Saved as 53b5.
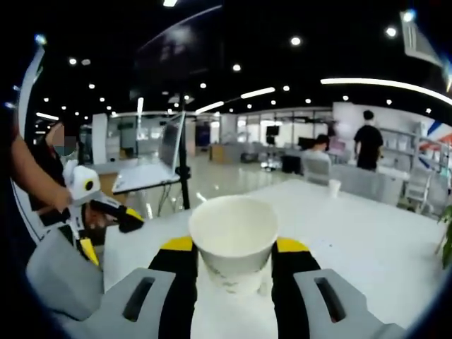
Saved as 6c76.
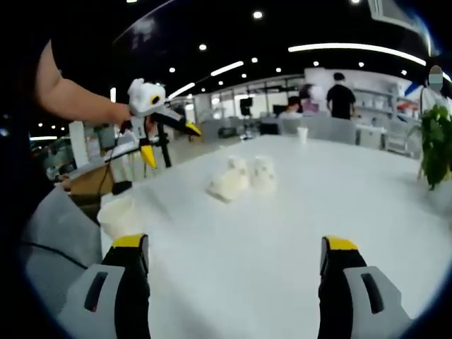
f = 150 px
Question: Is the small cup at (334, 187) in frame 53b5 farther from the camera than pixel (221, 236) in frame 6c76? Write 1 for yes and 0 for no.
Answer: 1

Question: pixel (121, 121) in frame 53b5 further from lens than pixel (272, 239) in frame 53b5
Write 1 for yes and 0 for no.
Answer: 1

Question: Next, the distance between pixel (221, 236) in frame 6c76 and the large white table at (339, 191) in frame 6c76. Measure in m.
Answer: 0.32 m

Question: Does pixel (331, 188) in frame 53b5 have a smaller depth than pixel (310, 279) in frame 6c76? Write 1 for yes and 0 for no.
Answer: 0

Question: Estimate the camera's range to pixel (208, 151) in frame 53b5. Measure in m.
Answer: 5.65 m

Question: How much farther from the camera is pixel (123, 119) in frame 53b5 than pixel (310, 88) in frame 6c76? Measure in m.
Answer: 2.21 m

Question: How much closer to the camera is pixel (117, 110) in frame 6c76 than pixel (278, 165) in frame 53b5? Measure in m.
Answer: 4.58 m

